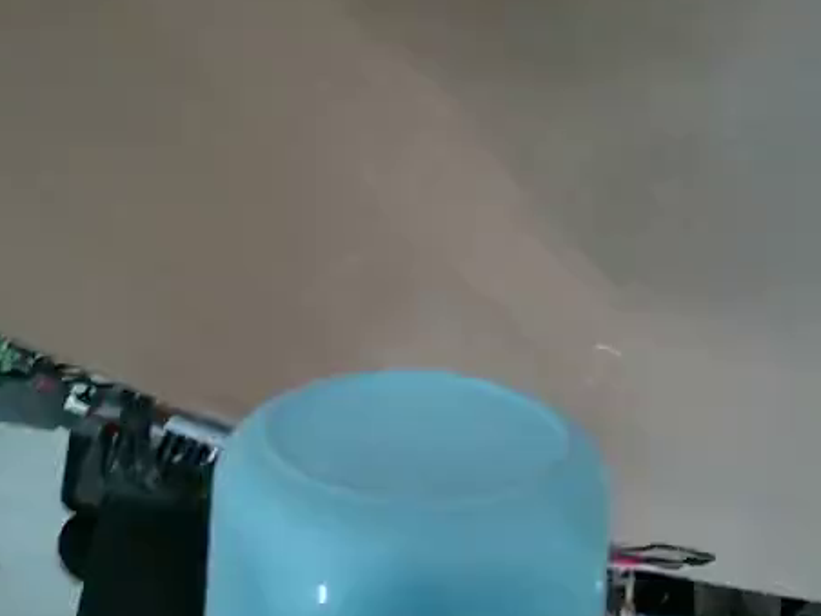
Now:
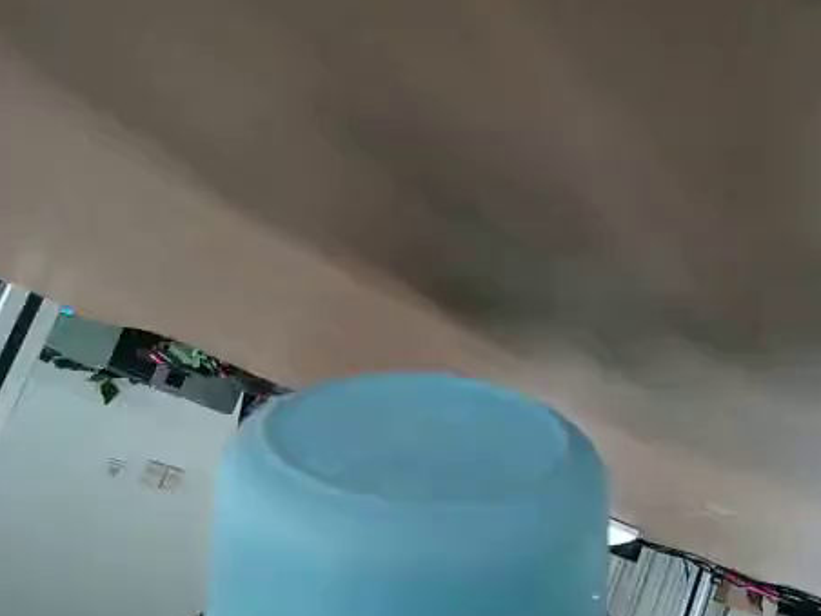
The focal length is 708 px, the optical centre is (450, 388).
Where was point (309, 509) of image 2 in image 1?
moved
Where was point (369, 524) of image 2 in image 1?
moved
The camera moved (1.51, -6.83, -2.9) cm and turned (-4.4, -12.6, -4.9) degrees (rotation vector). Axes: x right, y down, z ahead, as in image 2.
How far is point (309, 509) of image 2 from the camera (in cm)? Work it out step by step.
Same point in image 1: it moved, so can't triangulate
Depth by eye ≈ 9.5 cm
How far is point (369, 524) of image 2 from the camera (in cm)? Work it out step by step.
Same point in image 1: it moved, so can't triangulate
Depth by eye ≈ 9.3 cm
